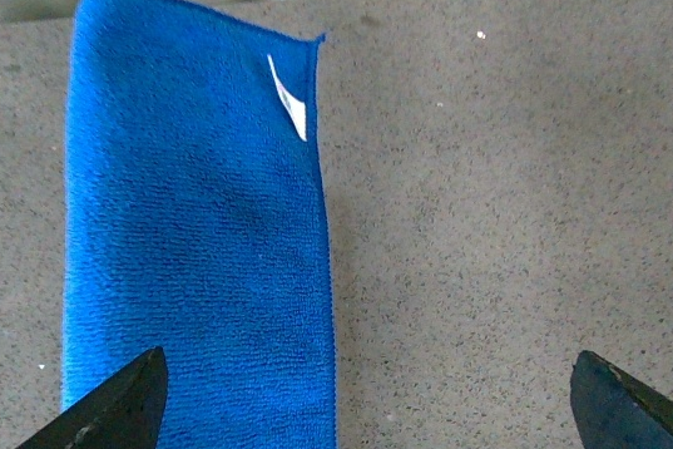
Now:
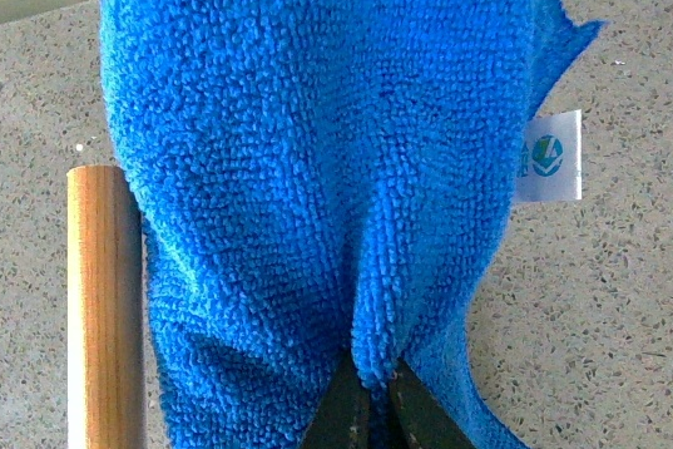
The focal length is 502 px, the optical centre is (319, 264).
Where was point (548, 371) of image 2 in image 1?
[387, 284]
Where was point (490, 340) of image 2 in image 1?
[354, 264]
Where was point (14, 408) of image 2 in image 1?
[17, 299]
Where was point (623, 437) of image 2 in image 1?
[427, 323]
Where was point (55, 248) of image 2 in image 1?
[57, 188]
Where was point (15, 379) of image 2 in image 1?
[19, 279]
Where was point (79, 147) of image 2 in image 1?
hidden
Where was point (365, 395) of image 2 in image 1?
on the gripper
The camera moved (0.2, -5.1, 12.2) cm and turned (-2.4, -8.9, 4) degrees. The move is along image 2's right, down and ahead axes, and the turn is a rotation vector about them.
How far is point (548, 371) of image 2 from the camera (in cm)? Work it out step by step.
Same point in image 1: (387, 284)
Lens distortion: small
With the camera's turn undone = (387, 284) rotated by (2.4, 8.9, -4) degrees = (469, 256)
Shift in y = 256 - 371 = -115 px
Pixels from centre = 256 - 264 = -8 px
Depth = (focal length * move down - pixels from centre * move ahead) / shift = (502 * (-5.1) - (-8) * 12.2) / (-115) = (-2560.2 - (-97.6)) / (-115) = -2462.6 / (-115) = 21.4 cm
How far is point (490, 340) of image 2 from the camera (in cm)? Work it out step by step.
Same point in image 1: (354, 264)
Lens distortion: small
With the camera's turn undone = (354, 264) rotated by (2.4, 8.9, -4) degrees = (433, 237)
Shift in y = 237 - 340 = -103 px
Pixels from centre = 237 - 264 = -27 px
Depth = (focal length * move down - pixels from centre * move ahead) / shift = (502 * (-5.1) - (-27) * 12.2) / (-103) = (-2560.2 - (-329.4)) / (-103) = -2230.8 / (-103) = 21.7 cm
